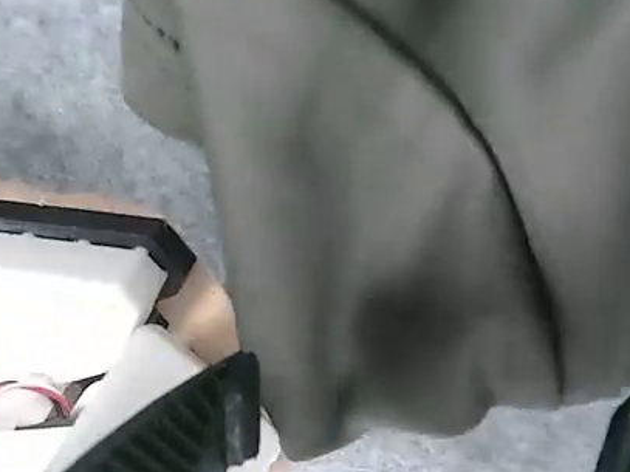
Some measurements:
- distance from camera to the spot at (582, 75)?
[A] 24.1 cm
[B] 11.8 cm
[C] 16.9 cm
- [B]
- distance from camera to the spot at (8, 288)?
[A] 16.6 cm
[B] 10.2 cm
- [A]
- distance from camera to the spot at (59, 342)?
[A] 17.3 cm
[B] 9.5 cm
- [A]
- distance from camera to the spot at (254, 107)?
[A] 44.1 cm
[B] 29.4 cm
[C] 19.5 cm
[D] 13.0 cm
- [D]
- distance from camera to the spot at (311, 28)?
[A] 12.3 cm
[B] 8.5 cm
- [A]
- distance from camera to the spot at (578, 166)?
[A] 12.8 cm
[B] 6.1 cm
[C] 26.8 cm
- [A]
